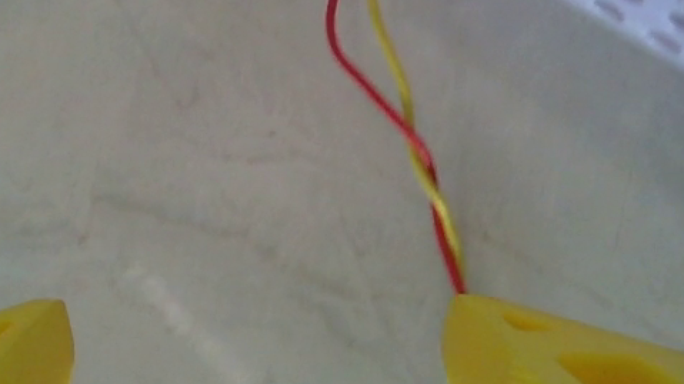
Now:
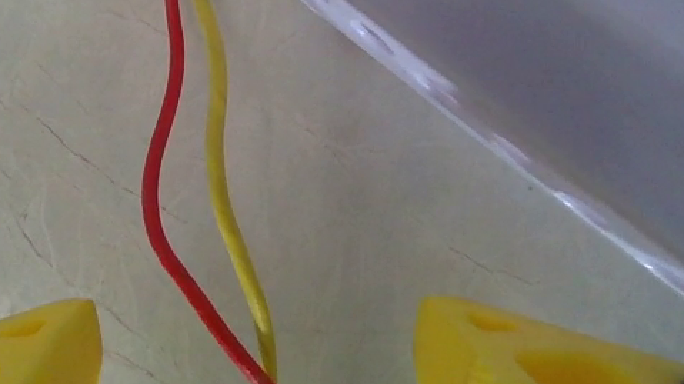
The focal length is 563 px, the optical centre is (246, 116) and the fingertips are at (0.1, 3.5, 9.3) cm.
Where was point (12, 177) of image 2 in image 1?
[228, 51]
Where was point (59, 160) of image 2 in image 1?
[258, 37]
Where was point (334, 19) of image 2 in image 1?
out of view
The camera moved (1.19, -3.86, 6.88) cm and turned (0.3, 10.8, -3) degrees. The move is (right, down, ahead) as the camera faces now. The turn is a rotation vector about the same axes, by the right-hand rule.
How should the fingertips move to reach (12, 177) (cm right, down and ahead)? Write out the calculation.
Same point in image 1: (228, 51)
Lens distortion: small
Without the rotation = (228, 51) rotated by (-0.3, -10.8, 3) degrees = (123, 49)
Parallax in y = 49 - 177 = -128 px
Pixels from centre = 49 - 116 = -67 px
Depth = (focal length · move down - pixels from centre · move ahead) / parallax = (563 · (-3.86) - (-67) · 6.88) / (-128) = (-2173.18 - (-460.96)) / (-128) = -1712.22 / (-128) = 13.4 cm
Right of the camera = (x - centre x) · depth / focal length = (12 - 246) · 13.4 / 563 = -5.6 cm
Down from the camera = (y - centre y) · depth / focal length = (177 - 116) · 13.4 / 563 = 1.5 cm
Offset = (right, down, depth) - fingertips = (-5.6, 1.5, 13.4) - (0.1, 3.5, 9.3) = (-5.7, -2.0, 4.1) cm
If I closed now, would that point be between the fingertips? no
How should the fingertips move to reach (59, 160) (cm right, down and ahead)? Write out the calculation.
Same point in image 1: (258, 37)
Lens distortion: small
Without the rotation = (258, 37) rotated by (-0.3, -10.8, 3) degrees = (155, 37)
Parallax in y = 37 - 160 = -123 px
Pixels from centre = 37 - 116 = -79 px
Depth = (focal length · move down - pixels from centre · move ahead) / parallax = (563 · (-3.86) - (-79) · 6.88) / (-123) = (-2173.18 - (-543.52)) / (-123) = -1629.66 / (-123) = 13.2 cm
Right of the camera = (x - centre x) · depth / focal length = (59 - 246) · 13.2 / 563 = -4.4 cm
Down from the camera = (y - centre y) · depth / focal length = (160 - 116) · 13.2 / 563 = 1.0 cm
Offset = (right, down, depth) - fingertips = (-4.4, 1.0, 13.2) - (0.1, 3.5, 9.3) = (-4.5, -2.5, 3.9) cm
If I closed now, would that point be between the fingertips? no
